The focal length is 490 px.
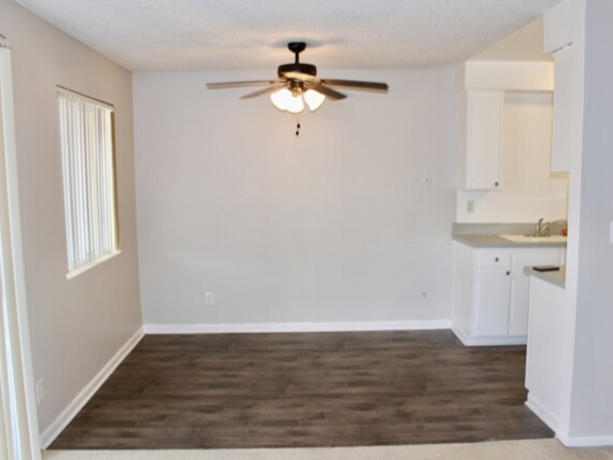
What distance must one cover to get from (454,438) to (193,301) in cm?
283

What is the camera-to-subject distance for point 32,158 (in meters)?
2.79

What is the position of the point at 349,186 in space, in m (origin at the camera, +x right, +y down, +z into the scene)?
(0.42, -0.42, 4.70)

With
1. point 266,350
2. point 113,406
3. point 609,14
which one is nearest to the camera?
point 609,14

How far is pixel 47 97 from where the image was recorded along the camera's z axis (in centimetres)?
299

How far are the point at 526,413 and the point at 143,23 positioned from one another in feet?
11.6

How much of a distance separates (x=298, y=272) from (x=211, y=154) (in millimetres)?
1407

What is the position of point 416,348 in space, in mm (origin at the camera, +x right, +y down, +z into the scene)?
(986, 1062, 4341)

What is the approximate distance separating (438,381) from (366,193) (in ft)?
6.14

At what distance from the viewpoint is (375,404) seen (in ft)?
10.9

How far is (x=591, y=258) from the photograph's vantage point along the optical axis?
8.77 ft

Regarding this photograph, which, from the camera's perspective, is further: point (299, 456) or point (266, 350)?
point (266, 350)

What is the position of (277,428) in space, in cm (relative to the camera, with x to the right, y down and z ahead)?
(-18, 123, 302)

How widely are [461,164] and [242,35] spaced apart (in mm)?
2355

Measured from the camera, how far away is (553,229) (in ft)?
15.3

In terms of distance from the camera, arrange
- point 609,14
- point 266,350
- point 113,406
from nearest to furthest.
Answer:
point 609,14 < point 113,406 < point 266,350

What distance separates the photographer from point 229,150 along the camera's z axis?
15.3 ft

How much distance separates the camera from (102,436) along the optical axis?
296cm

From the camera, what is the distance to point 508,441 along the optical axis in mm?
2843

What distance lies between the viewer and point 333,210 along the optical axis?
15.5ft

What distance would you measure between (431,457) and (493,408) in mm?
796

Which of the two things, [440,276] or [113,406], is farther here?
[440,276]

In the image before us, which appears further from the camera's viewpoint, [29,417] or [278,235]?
[278,235]
